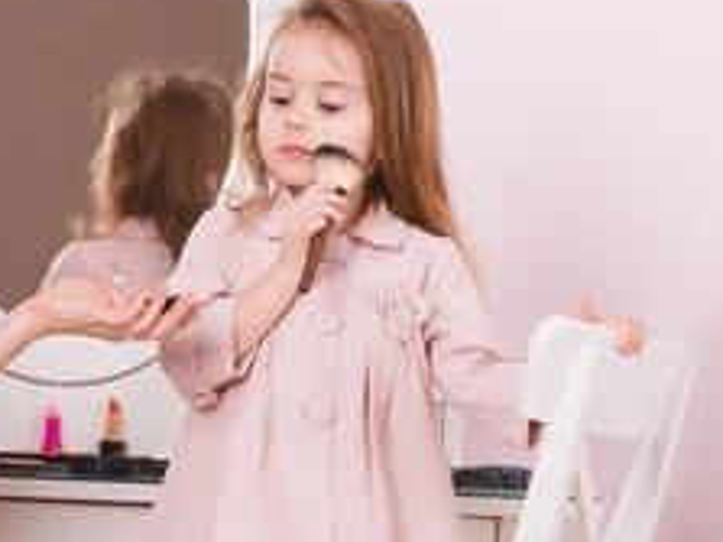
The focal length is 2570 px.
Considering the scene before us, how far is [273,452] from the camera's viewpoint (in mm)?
2636

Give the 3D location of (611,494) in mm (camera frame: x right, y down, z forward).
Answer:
(338, 303, 3473)

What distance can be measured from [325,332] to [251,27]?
864 mm

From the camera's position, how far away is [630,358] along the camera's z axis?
2.57 meters

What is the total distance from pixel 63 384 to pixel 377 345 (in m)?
0.83

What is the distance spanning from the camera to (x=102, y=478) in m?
2.94

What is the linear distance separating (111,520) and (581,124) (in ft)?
3.25

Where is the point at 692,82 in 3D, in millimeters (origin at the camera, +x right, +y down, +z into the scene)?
(452, -257, 3527)

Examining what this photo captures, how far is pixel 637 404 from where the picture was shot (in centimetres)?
262

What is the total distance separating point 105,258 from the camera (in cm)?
338

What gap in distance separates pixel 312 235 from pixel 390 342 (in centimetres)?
14

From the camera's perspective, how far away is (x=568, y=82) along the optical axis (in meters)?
3.56

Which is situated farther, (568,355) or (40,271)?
(40,271)

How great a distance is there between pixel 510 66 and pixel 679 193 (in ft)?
0.96

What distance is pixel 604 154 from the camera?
3541 millimetres

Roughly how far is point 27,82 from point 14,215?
18 centimetres

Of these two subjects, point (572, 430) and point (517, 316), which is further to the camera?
point (517, 316)

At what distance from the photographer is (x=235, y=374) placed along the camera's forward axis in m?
2.67

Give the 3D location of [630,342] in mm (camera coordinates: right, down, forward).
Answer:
(270, 72, 2580)

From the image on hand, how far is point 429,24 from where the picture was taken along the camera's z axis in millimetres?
3594

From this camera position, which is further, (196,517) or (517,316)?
(517,316)
